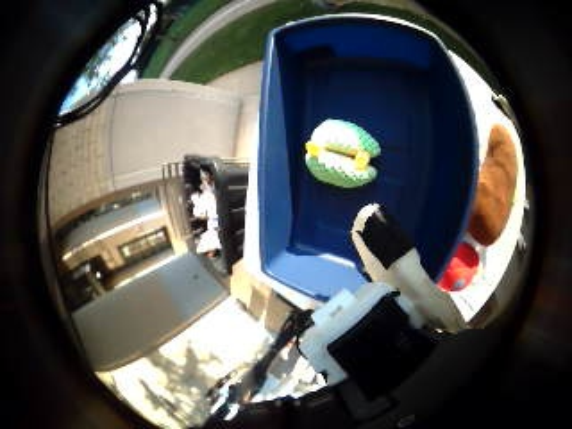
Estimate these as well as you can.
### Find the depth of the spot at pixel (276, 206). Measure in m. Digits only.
0.20

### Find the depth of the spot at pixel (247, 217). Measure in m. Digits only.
0.35

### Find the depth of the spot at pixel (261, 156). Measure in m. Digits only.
0.16

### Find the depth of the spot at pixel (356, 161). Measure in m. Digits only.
0.14

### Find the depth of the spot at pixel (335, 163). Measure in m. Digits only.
0.14

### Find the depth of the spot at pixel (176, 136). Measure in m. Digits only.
0.82

